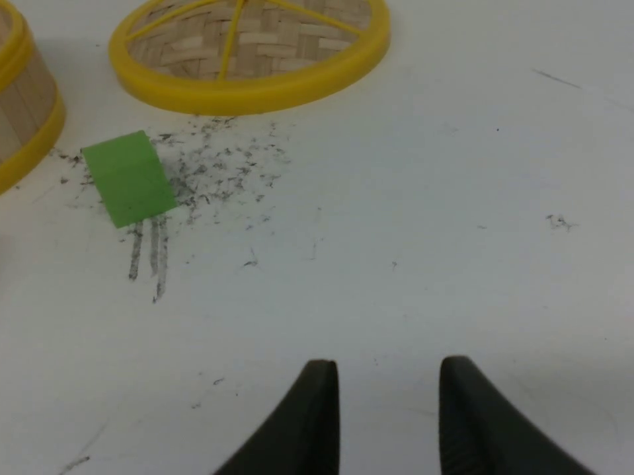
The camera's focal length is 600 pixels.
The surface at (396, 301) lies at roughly 11 in from the camera.
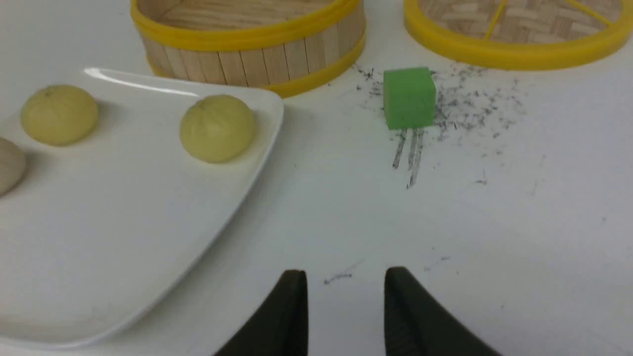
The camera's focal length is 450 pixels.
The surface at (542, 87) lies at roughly 15 in from the camera.
